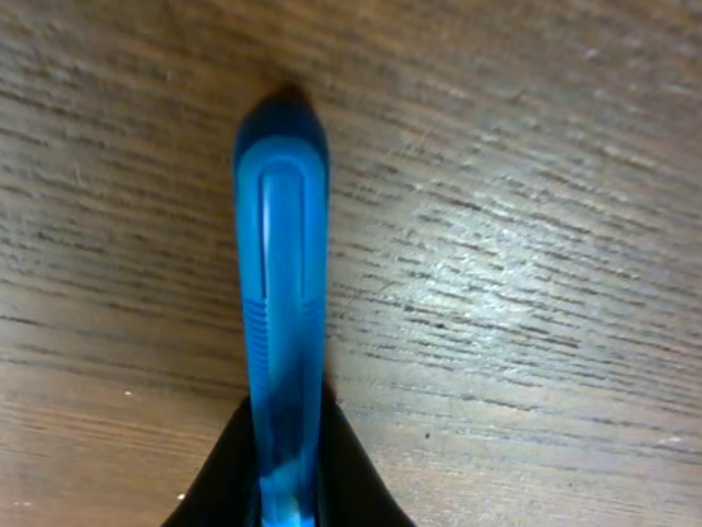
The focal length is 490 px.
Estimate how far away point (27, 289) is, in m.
0.07
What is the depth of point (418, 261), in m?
0.07
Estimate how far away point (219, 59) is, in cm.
5.1
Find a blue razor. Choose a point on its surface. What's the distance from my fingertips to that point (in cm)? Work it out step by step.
Where the fingertips would meet: pixel (289, 430), depth ≈ 9.5 cm
Blue razor: pixel (283, 148), depth ≈ 5.2 cm
Ahead = object depth − fingertip depth = 5.2 − 9.5 = -4.3 cm
Right of the fingertips ≈ 0.0 cm
Down from the fingertips ≈ -4.5 cm
Distance = √(ahead² + right² + down²) = √((-4.3)² + 0.0² + (-4.5)²) = 6.2 cm
